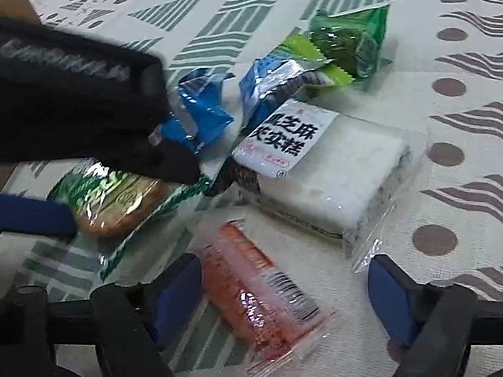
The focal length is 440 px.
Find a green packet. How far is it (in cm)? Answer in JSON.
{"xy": [352, 38], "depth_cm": 22.5}
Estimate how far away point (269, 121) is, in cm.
18.6
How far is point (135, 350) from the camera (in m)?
0.066
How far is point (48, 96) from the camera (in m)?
0.087
